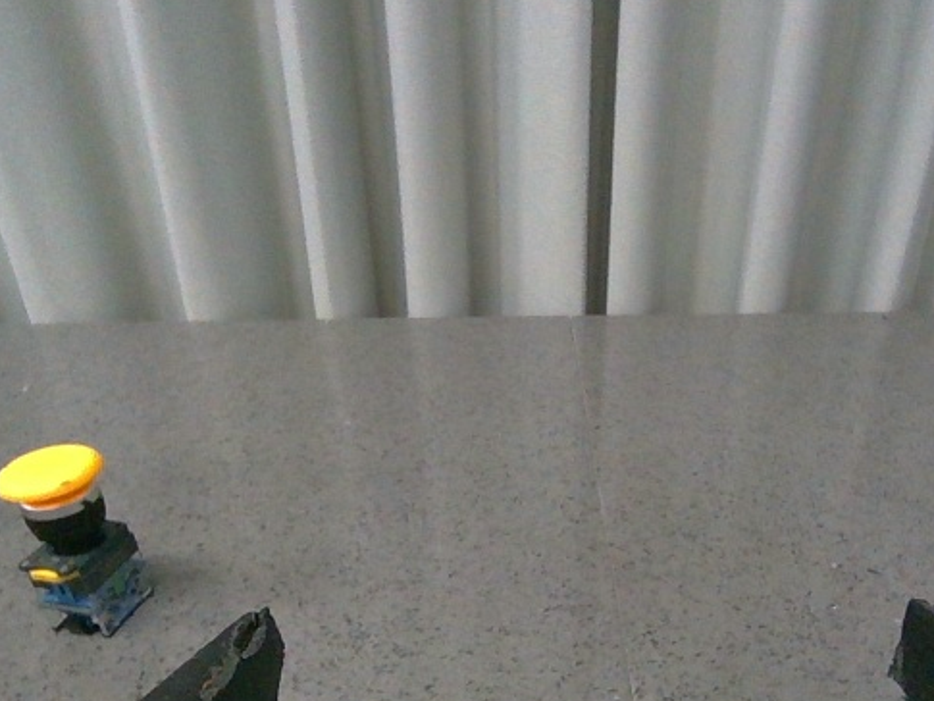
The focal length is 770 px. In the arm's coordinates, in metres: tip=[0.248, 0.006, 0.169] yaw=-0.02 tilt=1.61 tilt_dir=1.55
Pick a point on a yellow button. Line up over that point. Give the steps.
Yellow button: pixel (49, 474)
Going straight down, the gripper lands: below the picture
Offset right in the picture ≈ -0.192 m
Offset up in the picture ≈ 0.182 m
Picture right, in the arm's axes = (cos(yaw), sin(yaw)) = (cos(-0.02), sin(-0.02)) = (1.000, -0.020)
Picture up, in the arm's axes = (-sin(yaw), cos(yaw)) = (0.020, 1.000)
Move = offset right × picture right + offset up × picture up = -0.192 × (1.000, -0.020) + 0.182 × (0.020, 1.000) = (-0.188, 0.186) m
New position = tip + move = (0.248, 0.006) + (-0.188, 0.186) = (0.060, 0.192) m
Distance to move = √((-0.188)² + 0.186²) = 0.264 m
Lined up before moving (within 0.02 m)? 0.264 ≥ 0.02, so no
